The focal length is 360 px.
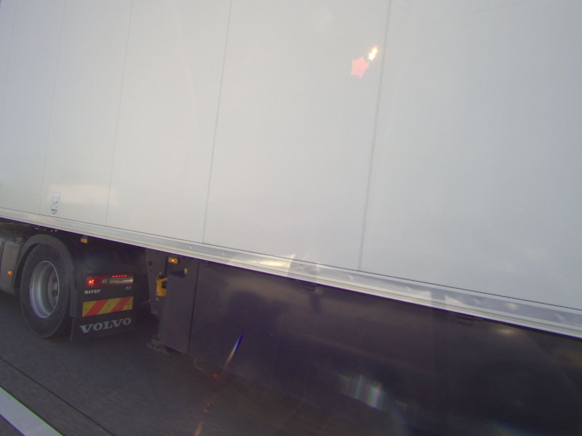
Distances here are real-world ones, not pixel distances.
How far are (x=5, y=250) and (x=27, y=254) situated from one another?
571mm

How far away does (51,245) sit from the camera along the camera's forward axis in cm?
427

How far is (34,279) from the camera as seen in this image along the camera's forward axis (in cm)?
392

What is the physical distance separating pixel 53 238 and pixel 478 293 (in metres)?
5.05

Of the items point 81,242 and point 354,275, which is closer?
point 354,275

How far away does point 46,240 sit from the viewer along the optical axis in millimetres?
4574

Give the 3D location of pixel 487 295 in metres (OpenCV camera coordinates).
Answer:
(0.93, 0.35, 1.71)

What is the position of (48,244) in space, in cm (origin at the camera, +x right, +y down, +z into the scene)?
(-287, 30, 418)

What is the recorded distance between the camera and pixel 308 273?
6.87ft

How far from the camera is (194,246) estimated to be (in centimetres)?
264

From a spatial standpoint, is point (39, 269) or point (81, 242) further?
point (81, 242)

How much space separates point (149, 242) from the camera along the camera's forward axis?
9.42ft

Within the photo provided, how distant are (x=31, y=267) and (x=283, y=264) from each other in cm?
351

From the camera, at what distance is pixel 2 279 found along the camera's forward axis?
439cm

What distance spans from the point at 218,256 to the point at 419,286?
135 cm

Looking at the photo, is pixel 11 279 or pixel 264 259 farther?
pixel 11 279

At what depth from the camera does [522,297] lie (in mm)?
1659

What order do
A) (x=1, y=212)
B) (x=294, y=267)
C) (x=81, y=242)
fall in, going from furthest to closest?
(x=81, y=242) > (x=1, y=212) > (x=294, y=267)

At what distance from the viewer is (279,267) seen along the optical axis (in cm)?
220

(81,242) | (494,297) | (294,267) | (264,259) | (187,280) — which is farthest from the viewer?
(81,242)

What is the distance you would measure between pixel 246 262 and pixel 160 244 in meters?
0.86

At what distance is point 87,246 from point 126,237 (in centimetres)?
222

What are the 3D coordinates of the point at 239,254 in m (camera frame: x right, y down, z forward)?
(-0.35, 0.24, 2.43)
